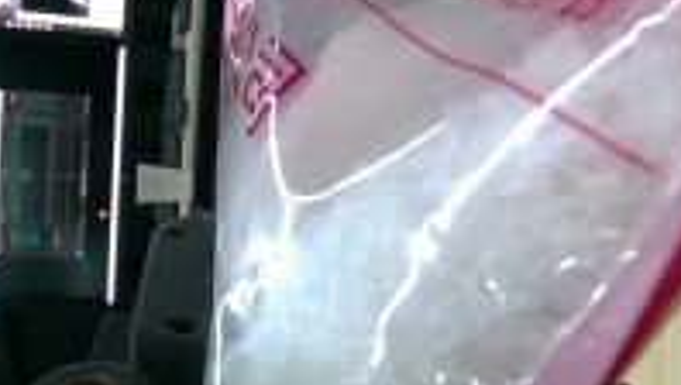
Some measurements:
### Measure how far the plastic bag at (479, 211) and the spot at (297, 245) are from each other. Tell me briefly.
From the plastic bag at (479, 211) to the spot at (297, 245) it is 2.0 cm.

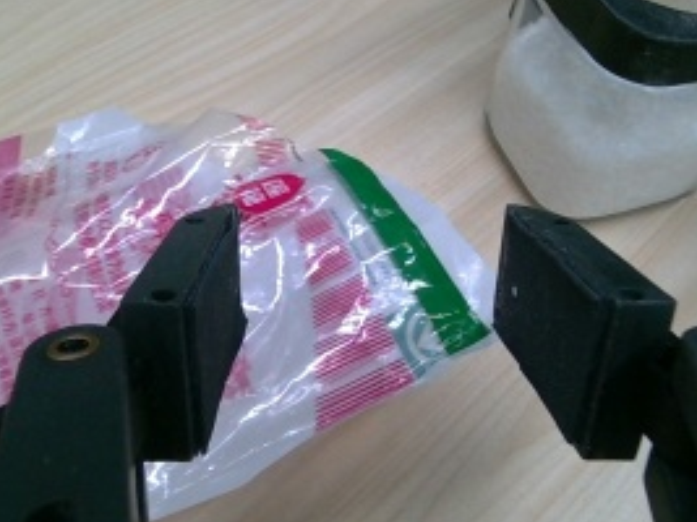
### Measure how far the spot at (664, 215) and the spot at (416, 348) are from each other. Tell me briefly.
From the spot at (664, 215) to the spot at (416, 348) it is 13.6 cm.

